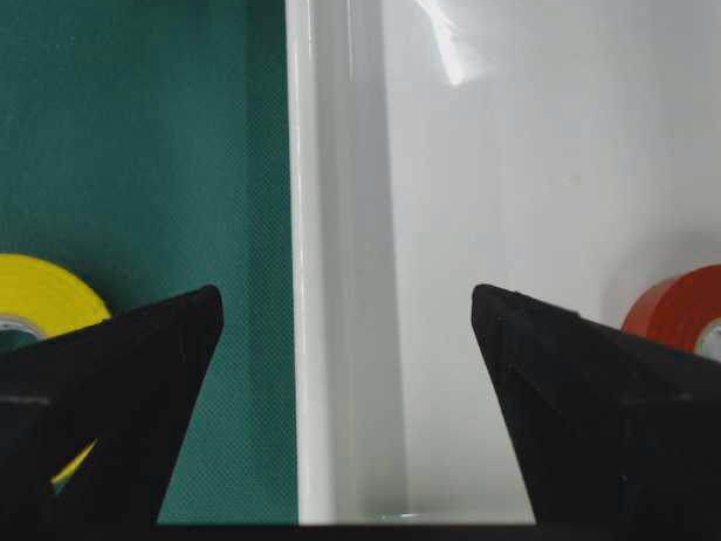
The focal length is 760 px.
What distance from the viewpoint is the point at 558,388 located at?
106 millimetres

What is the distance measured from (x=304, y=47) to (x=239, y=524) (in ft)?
0.510

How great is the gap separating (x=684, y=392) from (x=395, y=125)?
0.700ft

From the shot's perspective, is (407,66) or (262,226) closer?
(262,226)

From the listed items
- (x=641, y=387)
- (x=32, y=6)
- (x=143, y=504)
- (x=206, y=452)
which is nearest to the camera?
(x=641, y=387)

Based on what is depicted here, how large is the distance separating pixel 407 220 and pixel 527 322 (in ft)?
0.533

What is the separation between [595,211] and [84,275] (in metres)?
0.190

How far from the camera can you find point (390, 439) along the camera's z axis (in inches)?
10.33

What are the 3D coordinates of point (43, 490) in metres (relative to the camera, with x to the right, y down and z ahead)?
(-0.037, 0.025, 0.087)

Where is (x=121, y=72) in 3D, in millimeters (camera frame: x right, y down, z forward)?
(-86, -72, 274)

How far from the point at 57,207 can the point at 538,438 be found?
0.642 feet

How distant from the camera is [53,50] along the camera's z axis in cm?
27.1

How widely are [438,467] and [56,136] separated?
6.93 inches

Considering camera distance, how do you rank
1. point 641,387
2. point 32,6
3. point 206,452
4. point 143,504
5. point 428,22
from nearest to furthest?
point 641,387, point 143,504, point 206,452, point 32,6, point 428,22

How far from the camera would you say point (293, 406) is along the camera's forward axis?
0.848 feet

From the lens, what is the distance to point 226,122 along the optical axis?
277mm

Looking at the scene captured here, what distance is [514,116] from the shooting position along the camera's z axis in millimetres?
299

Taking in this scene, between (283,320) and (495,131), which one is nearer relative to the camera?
(283,320)

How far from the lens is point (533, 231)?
0.951 ft

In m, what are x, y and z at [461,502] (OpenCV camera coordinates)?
(0.035, 0.080, 0.262)

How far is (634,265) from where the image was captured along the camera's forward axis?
29.5 cm

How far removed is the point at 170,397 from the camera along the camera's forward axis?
13.2 cm

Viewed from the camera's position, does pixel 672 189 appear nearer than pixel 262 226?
No
